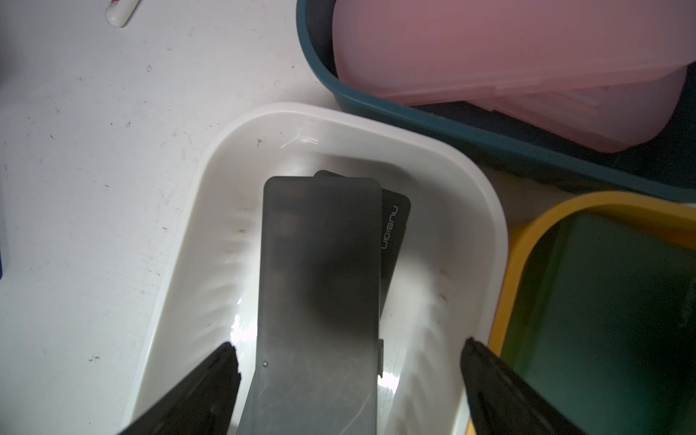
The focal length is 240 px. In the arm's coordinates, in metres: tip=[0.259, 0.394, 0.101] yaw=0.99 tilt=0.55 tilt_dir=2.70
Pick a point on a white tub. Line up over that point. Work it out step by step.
White tub: pixel (284, 139)
Going straight down, the gripper lands at: (355, 323)
Gap right in the image: about -0.044 m
Gap up in the image: about 0.098 m
Image right, in the arm's axes = (cos(yaw), sin(yaw)) = (cos(0.99), sin(0.99)) = (0.549, 0.836)
Image up, in the arm's axes = (-sin(yaw), cos(yaw)) = (-0.836, 0.549)
Move = gap right * image right + gap up * image up = -0.044 * (0.549, 0.836) + 0.098 * (-0.836, 0.549) = (-0.106, 0.017) m
Goal = tip + move = (0.259, 0.394) + (-0.106, 0.017) = (0.153, 0.411) m
Length of the move = sqrt((-0.106)^2 + 0.017^2) = 0.107 m
Already lined up (within 0.02 m)? 0.107 >= 0.02, so no
